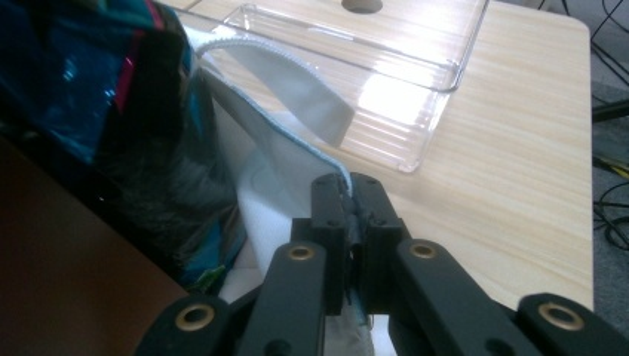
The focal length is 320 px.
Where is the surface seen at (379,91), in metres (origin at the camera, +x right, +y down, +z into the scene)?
(0.060, -0.081, 0.298)

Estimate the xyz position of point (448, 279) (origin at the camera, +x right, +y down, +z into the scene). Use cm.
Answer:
(2.6, 1.9, 6.1)

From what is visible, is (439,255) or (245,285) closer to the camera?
(439,255)

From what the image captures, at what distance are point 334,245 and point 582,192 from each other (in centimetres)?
25.1

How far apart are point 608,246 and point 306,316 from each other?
4.082 feet

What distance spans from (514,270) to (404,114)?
14.6 cm

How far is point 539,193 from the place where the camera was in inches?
9.28

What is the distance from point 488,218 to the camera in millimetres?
223

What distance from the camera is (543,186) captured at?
0.24 metres

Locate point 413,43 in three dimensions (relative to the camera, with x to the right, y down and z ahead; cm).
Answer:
(10.5, -14.3, 34.2)

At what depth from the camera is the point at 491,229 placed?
0.717ft

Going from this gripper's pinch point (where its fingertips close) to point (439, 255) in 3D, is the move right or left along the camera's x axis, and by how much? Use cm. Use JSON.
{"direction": "right", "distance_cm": 1.8}

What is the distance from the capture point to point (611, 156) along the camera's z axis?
109.6cm

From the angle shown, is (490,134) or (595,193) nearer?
(490,134)

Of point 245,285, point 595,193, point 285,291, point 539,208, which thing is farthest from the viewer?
point 595,193

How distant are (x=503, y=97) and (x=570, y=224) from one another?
0.13m

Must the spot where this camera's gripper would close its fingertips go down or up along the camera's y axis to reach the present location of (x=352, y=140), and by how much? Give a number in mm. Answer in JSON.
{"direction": "up", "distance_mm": 38}

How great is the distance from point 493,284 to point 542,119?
0.17 metres

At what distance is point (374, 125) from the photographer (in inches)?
10.75

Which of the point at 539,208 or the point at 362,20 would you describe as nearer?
the point at 539,208

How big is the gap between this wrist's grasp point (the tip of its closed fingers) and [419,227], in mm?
126

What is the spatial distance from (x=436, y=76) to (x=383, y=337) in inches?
9.66

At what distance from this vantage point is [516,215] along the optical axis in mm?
225

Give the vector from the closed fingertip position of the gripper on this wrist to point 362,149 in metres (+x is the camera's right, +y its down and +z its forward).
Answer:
(0.030, -0.030, 0.146)

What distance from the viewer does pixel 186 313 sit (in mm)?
55

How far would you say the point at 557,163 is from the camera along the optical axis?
9.92 inches

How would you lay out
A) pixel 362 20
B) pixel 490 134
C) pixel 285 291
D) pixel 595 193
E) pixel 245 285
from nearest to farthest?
pixel 285 291 < pixel 245 285 < pixel 490 134 < pixel 362 20 < pixel 595 193
